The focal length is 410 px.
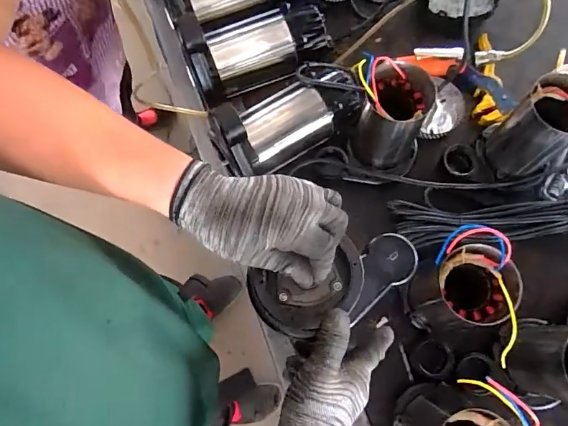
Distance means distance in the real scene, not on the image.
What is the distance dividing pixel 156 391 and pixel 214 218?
0.489ft

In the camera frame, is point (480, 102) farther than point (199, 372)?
Yes

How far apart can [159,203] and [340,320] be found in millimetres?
198

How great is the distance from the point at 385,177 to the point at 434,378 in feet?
0.987

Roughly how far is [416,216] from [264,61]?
1.156 ft

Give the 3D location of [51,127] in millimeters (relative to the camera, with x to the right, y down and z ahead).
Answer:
(-185, -68, 331)

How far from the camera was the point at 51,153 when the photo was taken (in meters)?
0.329

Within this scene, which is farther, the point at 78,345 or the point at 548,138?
the point at 548,138

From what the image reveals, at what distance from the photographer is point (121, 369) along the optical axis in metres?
0.297

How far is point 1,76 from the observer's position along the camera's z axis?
32.4 cm

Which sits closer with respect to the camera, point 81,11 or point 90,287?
point 90,287

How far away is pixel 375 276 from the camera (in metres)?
0.406

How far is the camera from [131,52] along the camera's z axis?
53.50 inches

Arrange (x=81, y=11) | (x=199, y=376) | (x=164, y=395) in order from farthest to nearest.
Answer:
1. (x=81, y=11)
2. (x=199, y=376)
3. (x=164, y=395)

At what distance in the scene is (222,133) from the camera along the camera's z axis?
55.0 cm

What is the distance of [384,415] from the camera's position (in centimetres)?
57.0

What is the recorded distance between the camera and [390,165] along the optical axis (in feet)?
2.102

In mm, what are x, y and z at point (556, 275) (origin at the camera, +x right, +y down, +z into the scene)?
(445, 102, 649)

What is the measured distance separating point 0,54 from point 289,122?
15.22 inches

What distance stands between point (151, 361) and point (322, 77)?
481 millimetres

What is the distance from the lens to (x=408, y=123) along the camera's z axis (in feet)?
1.734

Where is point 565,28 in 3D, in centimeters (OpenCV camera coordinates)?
(50.7, -33.1, 73.6)

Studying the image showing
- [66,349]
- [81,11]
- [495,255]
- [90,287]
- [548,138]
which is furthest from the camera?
[81,11]
